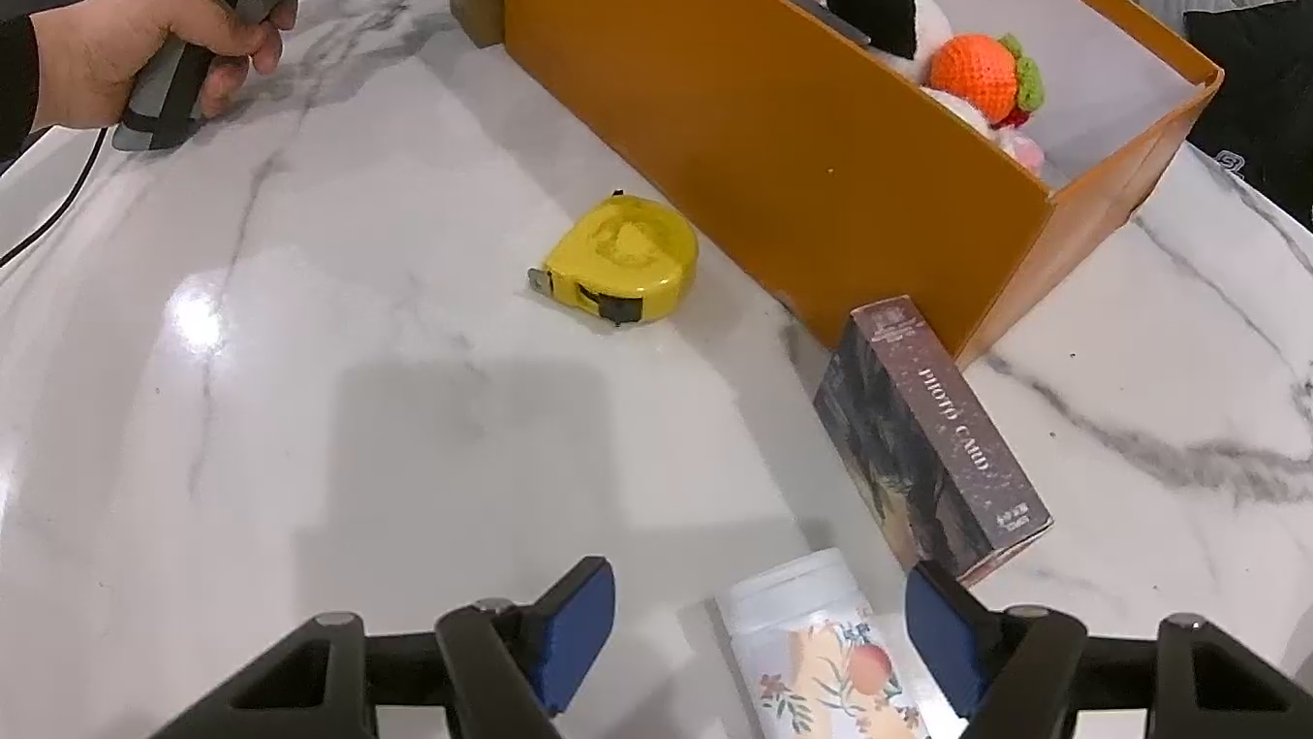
Does moving the orange ball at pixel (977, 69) a short way to the right in the image take it farther from the yellow tape measure?
A: no B: yes
B: yes
Suppose the lens faces north horizontally: is the orange ball more to the west or east of the image centre?
A: west B: east
B: east
